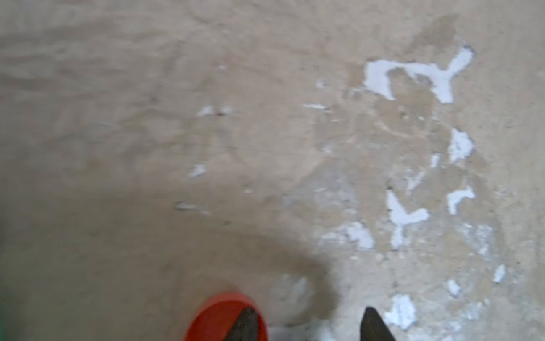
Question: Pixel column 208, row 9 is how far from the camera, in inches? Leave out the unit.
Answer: 4.2

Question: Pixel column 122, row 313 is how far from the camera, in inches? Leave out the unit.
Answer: 3.8

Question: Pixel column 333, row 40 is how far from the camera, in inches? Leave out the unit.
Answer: 4.5

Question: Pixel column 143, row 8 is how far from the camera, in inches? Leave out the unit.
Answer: 4.1

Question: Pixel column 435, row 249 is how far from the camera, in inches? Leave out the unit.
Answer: 4.5

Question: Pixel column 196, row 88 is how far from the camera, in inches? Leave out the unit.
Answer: 4.1

